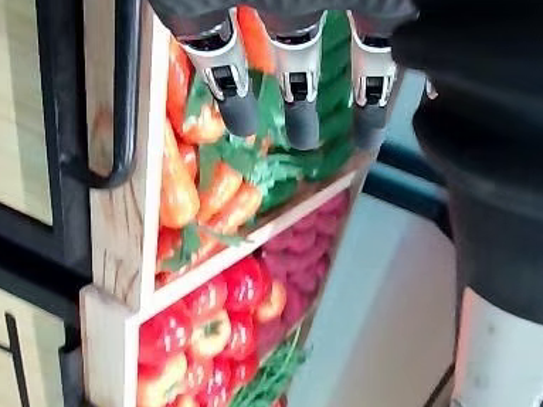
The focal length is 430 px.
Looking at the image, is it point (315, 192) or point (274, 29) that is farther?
point (315, 192)

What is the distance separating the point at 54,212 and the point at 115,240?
0.207 ft

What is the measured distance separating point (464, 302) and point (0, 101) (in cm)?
45.1

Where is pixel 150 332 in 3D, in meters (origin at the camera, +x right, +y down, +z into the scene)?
(-0.127, 0.139, 0.478)

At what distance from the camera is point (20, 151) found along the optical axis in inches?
17.47

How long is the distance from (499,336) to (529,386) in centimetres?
1.2

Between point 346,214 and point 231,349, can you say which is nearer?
point 231,349

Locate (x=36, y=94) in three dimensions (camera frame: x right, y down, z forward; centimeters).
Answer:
(-18.9, -8.7, 40.6)

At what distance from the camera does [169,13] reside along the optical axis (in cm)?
11.0

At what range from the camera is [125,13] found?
1.043 feet

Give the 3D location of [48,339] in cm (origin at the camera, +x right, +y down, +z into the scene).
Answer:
(-26.0, 16.4, 55.2)

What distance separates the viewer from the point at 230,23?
130 millimetres

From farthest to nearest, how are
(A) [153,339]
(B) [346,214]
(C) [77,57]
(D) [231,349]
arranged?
(B) [346,214]
(D) [231,349]
(A) [153,339]
(C) [77,57]

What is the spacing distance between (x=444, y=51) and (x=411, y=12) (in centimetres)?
4.7

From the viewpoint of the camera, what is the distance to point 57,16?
356 millimetres

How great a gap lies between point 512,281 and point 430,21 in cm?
4.3

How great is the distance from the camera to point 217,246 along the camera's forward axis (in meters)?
0.506

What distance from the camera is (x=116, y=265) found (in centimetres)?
43.3

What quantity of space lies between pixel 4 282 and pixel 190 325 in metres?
0.209

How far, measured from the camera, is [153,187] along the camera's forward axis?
0.378 metres

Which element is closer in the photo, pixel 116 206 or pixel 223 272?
pixel 116 206

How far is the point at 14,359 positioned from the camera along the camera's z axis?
610 millimetres

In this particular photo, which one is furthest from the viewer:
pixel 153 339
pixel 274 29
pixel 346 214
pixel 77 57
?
pixel 346 214
